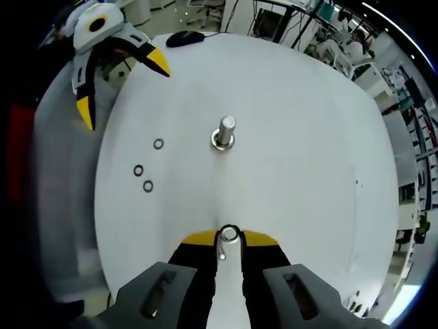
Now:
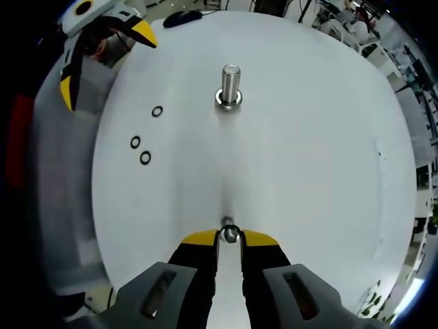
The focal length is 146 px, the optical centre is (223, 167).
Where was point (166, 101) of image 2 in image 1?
[166, 135]
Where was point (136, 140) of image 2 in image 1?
[139, 169]
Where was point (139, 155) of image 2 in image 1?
[142, 183]
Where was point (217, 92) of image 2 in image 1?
[213, 133]
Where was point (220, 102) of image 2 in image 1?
[215, 143]
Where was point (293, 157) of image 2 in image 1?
[273, 193]
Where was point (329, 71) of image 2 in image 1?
[318, 105]
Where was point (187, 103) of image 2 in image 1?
[185, 139]
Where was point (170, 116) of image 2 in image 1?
[170, 150]
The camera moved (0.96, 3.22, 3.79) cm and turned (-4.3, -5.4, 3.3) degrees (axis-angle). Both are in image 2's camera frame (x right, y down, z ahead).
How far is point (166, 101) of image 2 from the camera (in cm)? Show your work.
Same point in image 1: (166, 135)
Lens distortion: too large to triangulate
Depth by eye ≈ 18.9 cm
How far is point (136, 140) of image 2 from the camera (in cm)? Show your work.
Same point in image 1: (139, 169)
Lens distortion: too large to triangulate
Depth by eye ≈ 17.9 cm
